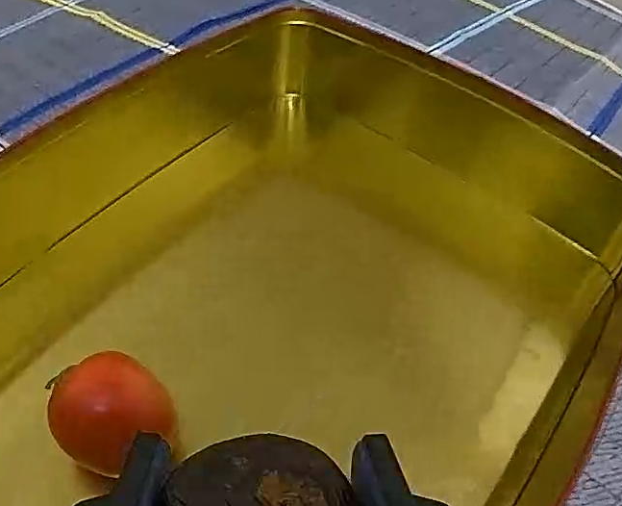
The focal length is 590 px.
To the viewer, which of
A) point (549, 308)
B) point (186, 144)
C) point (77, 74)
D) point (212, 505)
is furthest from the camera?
point (77, 74)

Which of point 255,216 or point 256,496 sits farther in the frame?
point 255,216

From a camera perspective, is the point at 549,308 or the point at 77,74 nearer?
the point at 549,308

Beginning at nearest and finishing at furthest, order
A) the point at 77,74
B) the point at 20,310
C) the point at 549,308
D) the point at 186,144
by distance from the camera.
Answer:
the point at 20,310 < the point at 549,308 < the point at 186,144 < the point at 77,74

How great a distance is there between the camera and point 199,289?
0.20m

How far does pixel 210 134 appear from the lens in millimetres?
245

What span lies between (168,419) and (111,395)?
0.054ft

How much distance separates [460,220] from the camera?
23.0cm

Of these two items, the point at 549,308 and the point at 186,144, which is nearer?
the point at 549,308

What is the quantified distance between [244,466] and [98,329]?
3.93 inches

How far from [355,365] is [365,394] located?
0.01m

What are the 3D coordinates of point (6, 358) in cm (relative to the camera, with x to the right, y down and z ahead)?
(-9.7, 3.3, 16.9)

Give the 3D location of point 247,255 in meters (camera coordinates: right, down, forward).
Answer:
(-0.022, 0.001, 0.207)

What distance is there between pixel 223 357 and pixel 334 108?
0.429ft

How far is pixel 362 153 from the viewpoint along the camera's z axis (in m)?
0.25

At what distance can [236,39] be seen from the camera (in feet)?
0.74

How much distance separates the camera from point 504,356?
0.620ft

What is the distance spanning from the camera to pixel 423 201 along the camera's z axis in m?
0.23

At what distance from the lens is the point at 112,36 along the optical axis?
1.031 feet

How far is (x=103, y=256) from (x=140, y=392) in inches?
3.01

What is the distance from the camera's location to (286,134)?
10.03 inches

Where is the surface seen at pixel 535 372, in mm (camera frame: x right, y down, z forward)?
(76, 39, 186)

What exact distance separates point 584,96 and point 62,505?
334mm
